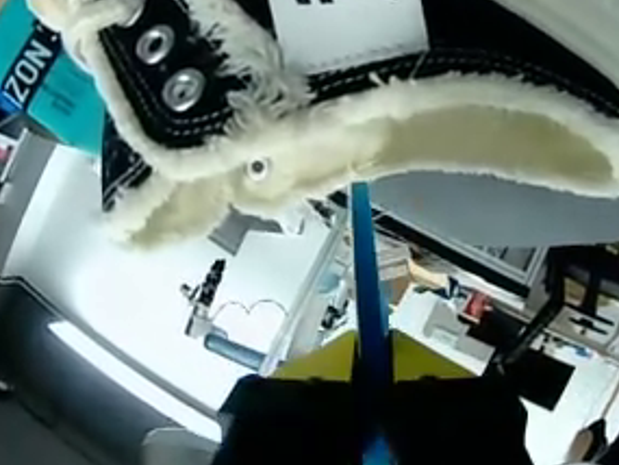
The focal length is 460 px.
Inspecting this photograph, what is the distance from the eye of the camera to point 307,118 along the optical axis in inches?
3.70

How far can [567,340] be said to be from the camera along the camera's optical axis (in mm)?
2585

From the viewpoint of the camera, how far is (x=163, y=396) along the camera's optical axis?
10.604 feet

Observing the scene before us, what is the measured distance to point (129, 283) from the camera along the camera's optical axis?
3.28m

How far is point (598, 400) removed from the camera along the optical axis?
8.998 ft

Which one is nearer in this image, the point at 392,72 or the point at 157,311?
the point at 392,72

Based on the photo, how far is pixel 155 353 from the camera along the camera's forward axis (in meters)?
3.25

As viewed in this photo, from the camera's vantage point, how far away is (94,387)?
316.4 cm

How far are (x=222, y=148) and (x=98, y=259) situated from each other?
361.1 centimetres

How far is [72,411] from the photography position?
10.028 feet

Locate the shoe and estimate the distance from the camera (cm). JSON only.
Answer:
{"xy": [359, 16], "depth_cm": 9.1}

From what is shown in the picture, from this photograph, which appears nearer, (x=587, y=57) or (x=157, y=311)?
(x=587, y=57)

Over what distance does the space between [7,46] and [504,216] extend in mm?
561

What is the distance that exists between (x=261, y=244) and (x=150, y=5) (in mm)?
2915

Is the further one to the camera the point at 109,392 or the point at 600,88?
the point at 109,392

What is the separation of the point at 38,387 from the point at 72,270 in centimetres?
102.2

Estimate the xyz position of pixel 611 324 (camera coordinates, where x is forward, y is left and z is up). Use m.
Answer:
(2.322, -1.804, -0.645)

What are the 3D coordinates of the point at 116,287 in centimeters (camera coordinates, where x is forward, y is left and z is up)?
(329.4, 148.8, -46.6)
